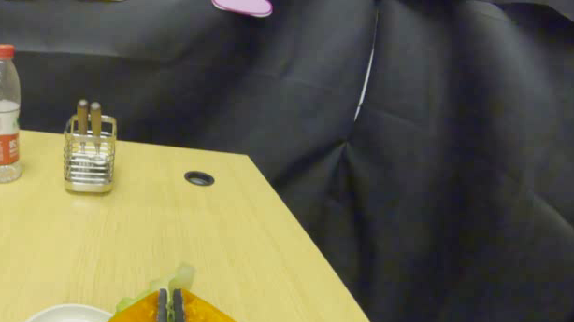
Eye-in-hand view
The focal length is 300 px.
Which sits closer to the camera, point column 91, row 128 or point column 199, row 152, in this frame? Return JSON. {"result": "point column 91, row 128"}
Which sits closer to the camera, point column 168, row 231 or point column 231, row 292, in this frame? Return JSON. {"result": "point column 231, row 292"}
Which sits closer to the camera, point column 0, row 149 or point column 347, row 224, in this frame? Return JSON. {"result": "point column 0, row 149"}
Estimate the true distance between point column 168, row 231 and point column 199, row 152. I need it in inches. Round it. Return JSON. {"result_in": 14}
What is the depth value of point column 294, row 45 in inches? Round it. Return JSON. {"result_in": 32}
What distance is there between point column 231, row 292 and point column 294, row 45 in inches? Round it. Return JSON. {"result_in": 30}
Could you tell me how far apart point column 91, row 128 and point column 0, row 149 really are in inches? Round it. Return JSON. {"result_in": 6}
